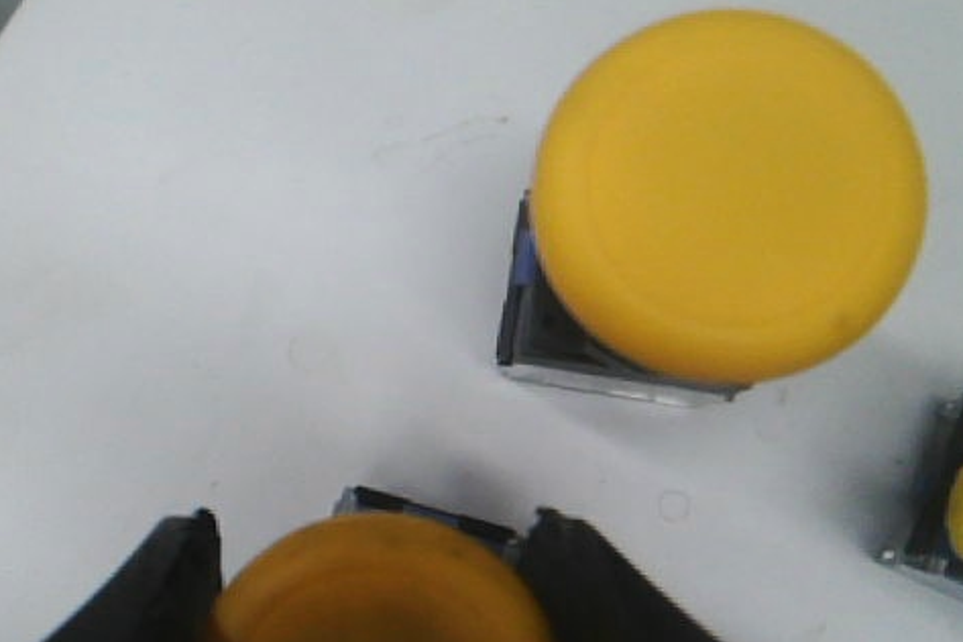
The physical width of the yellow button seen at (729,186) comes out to 38 mm.
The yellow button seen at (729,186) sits 100 mm from the camera.
